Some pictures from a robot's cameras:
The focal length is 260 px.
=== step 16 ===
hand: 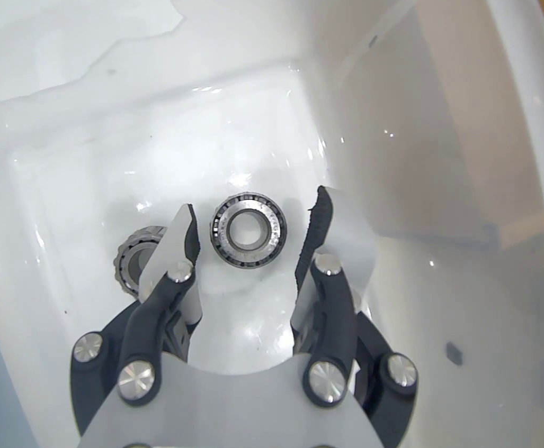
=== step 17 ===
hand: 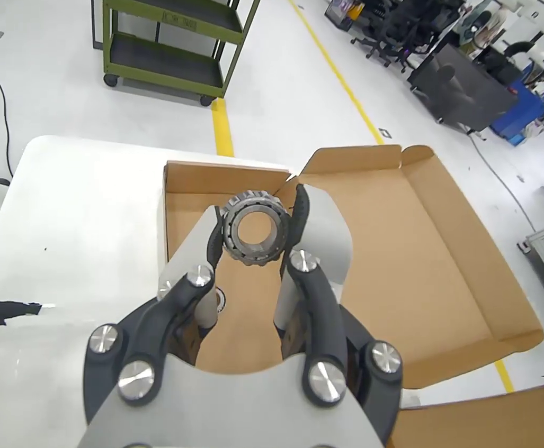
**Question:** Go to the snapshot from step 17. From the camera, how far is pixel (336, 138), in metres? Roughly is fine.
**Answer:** 1.74 meters.

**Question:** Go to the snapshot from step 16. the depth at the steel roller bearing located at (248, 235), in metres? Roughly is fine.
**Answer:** 0.14 meters.

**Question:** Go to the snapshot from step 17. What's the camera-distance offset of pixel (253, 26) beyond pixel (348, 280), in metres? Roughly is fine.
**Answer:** 1.76 meters.

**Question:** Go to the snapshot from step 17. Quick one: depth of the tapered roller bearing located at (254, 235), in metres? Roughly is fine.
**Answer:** 0.41 meters.

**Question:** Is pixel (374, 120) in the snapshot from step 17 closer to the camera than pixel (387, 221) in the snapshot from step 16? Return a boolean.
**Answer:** False

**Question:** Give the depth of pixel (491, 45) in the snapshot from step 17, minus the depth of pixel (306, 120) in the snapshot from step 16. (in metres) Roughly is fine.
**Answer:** 2.13 meters.

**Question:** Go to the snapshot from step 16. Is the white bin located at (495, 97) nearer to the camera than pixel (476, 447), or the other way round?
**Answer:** The white bin located at (495, 97).

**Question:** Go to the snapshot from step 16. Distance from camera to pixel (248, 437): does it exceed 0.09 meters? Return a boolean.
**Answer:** False

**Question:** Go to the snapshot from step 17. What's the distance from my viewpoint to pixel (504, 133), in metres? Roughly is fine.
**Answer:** 3.25 meters.

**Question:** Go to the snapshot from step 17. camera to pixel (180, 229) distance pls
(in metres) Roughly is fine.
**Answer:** 0.37 meters.

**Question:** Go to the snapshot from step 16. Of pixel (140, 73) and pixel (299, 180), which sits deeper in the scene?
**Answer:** Pixel (299, 180).

